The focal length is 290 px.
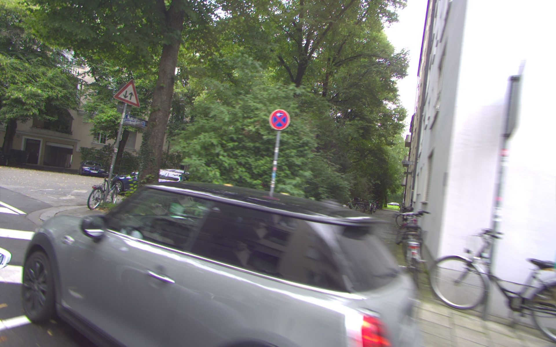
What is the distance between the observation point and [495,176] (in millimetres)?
4085

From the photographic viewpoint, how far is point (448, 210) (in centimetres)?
433

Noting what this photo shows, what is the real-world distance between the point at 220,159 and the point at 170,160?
90.6 ft

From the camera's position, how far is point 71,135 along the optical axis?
32238 mm

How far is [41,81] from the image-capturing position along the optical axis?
21.3 m

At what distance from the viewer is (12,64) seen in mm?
21220

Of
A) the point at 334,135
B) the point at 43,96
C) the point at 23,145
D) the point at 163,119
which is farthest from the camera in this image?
the point at 23,145

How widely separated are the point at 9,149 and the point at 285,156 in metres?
30.5

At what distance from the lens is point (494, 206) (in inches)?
160

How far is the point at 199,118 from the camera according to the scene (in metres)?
6.66

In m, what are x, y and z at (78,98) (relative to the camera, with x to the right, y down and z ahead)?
(-20.66, -8.25, 29.40)

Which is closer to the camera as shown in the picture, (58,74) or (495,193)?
(495,193)

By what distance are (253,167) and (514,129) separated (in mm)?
4559

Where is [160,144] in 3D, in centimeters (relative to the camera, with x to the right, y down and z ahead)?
(-379, -113, 914)

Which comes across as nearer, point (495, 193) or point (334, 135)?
point (495, 193)

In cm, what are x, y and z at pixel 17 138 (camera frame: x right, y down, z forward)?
(-2733, -434, 2983)

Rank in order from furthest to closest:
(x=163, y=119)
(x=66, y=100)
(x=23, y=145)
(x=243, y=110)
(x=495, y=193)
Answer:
1. (x=23, y=145)
2. (x=66, y=100)
3. (x=163, y=119)
4. (x=243, y=110)
5. (x=495, y=193)

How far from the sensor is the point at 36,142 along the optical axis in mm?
32195

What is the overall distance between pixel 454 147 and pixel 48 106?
29.6 metres

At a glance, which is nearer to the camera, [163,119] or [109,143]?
[163,119]

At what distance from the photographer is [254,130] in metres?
6.26

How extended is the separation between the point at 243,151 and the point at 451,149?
14.6 feet

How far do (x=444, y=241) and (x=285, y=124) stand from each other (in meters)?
3.58
